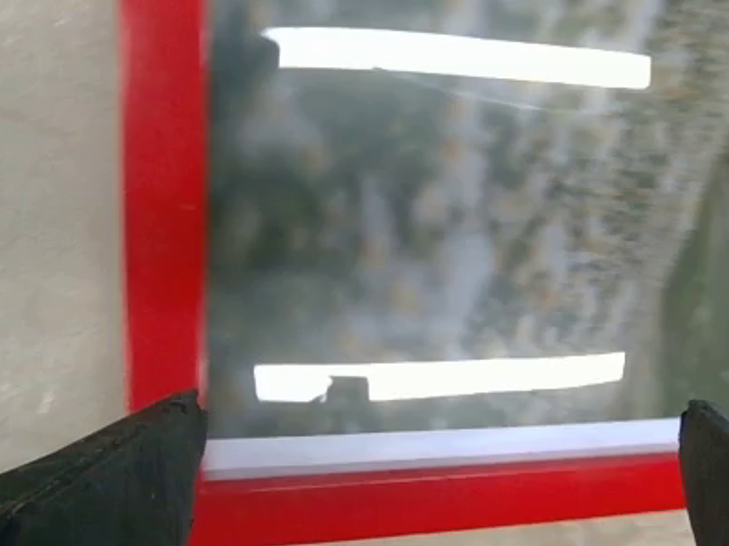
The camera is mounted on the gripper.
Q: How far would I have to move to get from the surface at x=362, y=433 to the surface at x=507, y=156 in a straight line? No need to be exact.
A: 101 millimetres
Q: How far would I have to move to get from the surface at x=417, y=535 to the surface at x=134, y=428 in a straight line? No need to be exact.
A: 168 millimetres
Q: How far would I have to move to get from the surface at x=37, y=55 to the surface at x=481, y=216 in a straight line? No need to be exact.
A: 130 millimetres
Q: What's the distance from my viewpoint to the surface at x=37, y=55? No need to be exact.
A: 218 millimetres
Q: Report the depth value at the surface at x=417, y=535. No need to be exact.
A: 270 millimetres
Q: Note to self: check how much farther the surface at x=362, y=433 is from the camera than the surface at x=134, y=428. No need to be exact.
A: 132 millimetres
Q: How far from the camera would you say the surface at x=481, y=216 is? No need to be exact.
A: 246 millimetres
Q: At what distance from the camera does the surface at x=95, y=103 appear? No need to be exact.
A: 223 millimetres
